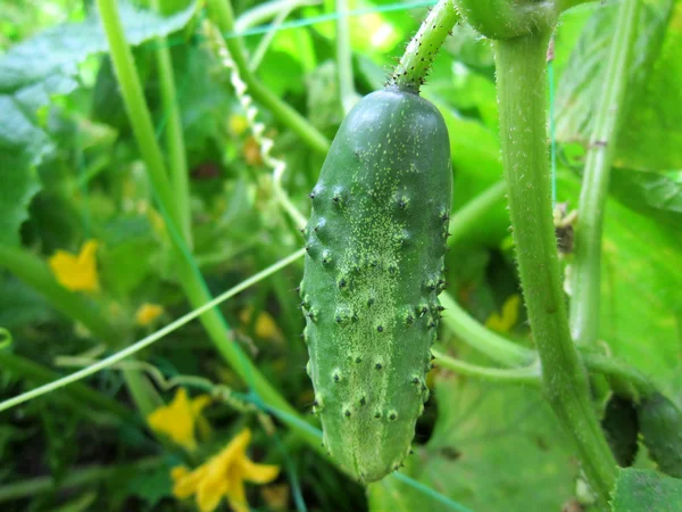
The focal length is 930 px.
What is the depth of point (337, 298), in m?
0.239
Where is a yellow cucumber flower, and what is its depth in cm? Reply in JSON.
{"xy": [180, 418], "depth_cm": 41.4}
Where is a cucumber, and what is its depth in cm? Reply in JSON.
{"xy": [375, 279], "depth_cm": 23.5}
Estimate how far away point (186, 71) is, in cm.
47.3
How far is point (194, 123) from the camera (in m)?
0.479
